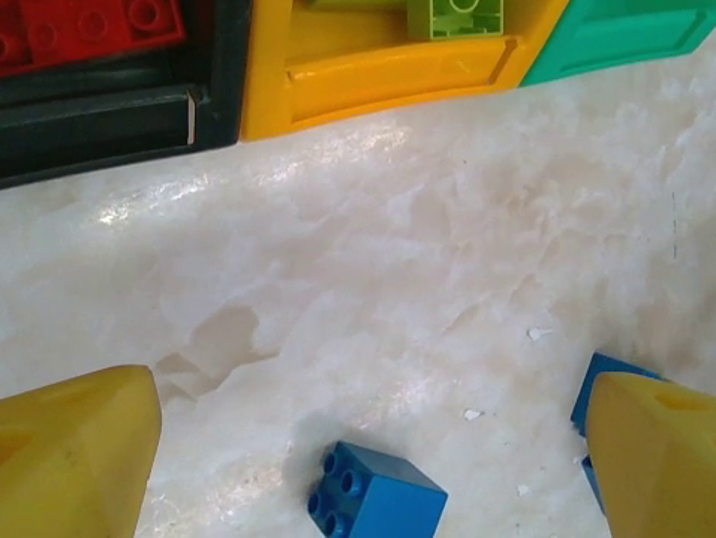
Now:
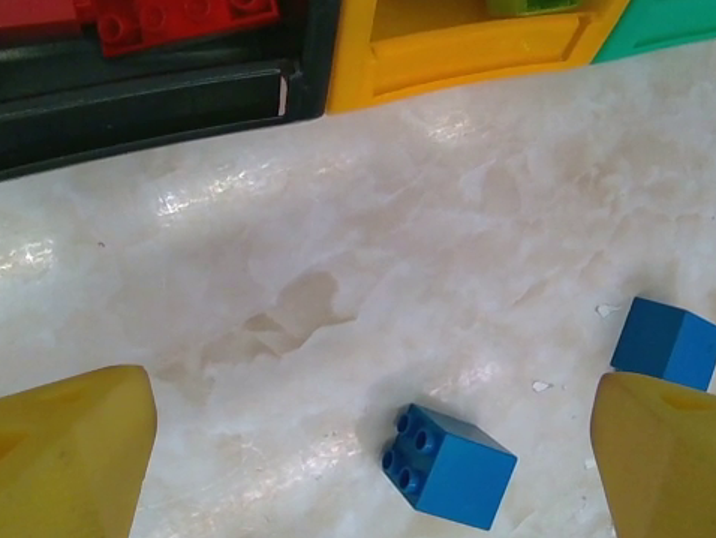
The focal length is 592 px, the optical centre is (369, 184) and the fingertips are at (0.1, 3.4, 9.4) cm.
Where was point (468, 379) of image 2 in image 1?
[398, 412]
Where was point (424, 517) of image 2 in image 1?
out of view
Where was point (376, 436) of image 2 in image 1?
[301, 479]
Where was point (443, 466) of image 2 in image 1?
[371, 508]
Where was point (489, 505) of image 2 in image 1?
out of view
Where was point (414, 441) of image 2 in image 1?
[340, 483]
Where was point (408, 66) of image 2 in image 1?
[327, 91]
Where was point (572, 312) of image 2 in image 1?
[504, 337]
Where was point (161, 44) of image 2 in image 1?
[53, 65]
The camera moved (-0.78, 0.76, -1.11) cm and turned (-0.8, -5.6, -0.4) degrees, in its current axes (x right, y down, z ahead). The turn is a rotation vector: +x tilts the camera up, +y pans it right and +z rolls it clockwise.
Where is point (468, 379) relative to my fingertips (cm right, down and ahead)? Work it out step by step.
Match in image 1: (398, 412)
Lens distortion: small
Corrected for the turn = (398, 412) rotated by (0.8, 5.6, 0.4) degrees = (455, 405)
Shift in y = 405 - 379 = 26 px
Pixels from centre = 405 - 184 = 221 px
Depth = (focal length × move down - pixels from centre × move ahead) / shift = (592 × 0.76 - 221 × (-1.11)) / 26 = (449.92 - (-245.31)) / 26 = 695.23 / 26 = 26.7 cm
Right of the camera = (x - centre x) × depth / focal length = (468 - 369) × 26.7 / 592 = 4.5 cm
Down from the camera = (y - centre y) × depth / focal length = (379 - 184) × 26.7 / 592 = 8.8 cm
From the fingertips = (right, down, depth) - fingertips = (4.5, 8.8, 26.7) - (0.1, 3.4, 9.4) = (4.4, 5.4, 17.3) cm
Between the fingers? no
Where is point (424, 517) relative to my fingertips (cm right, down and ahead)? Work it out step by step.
Match in image 1: out of view, so can't triangulate
Depth ≈ 26.3 cm
Right of the camera ≈ 2.5 cm
Down from the camera ≈ 15.0 cm
From the fingertips = (right, down, depth) - fingertips = (2.5, 15.0, 26.3) - (0.1, 3.4, 9.4) = (2.4, 11.6, 16.9) cm
Between the fingers? no
